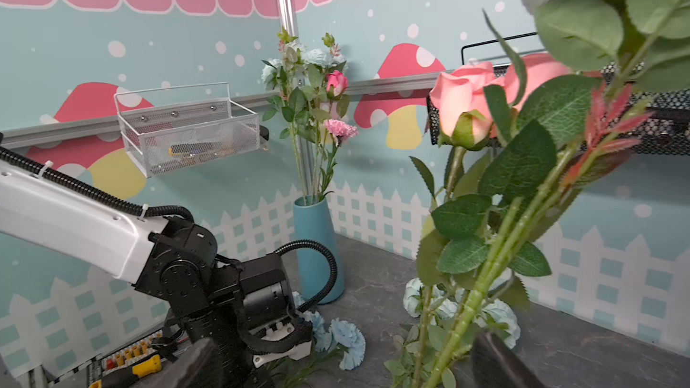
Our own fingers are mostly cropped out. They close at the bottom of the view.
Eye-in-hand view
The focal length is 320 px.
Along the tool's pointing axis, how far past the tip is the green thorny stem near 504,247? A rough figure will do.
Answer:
~3 inches
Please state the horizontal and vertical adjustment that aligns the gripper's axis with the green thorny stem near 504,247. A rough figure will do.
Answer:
4 inches right, 1 inch down
